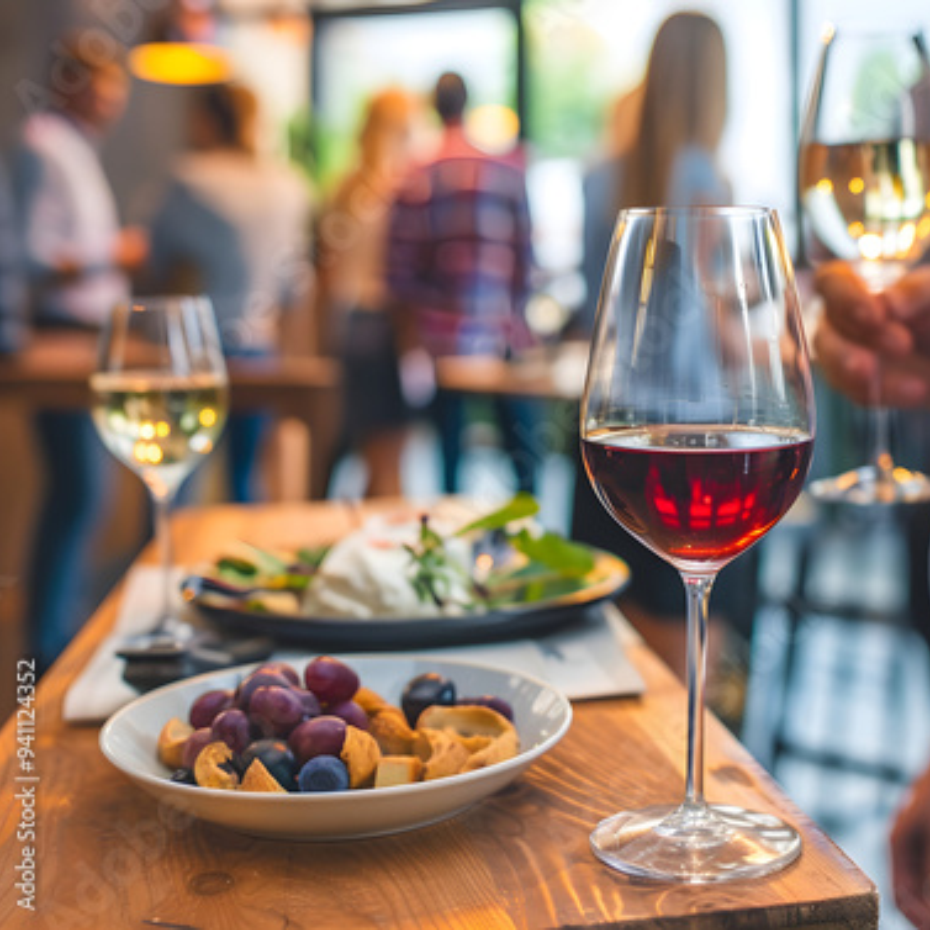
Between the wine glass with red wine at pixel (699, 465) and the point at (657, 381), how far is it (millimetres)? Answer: 33 mm.
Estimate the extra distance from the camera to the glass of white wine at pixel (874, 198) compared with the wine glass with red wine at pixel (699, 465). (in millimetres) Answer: 287 mm.
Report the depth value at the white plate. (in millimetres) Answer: 646 mm.
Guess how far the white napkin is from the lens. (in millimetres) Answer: 853 mm.
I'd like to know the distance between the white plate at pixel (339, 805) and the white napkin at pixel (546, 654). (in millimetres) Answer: 219 mm.
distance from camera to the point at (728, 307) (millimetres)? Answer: 661 mm.
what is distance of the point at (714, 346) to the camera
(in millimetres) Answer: 663 mm.
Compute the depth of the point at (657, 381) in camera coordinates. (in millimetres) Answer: 666 mm.
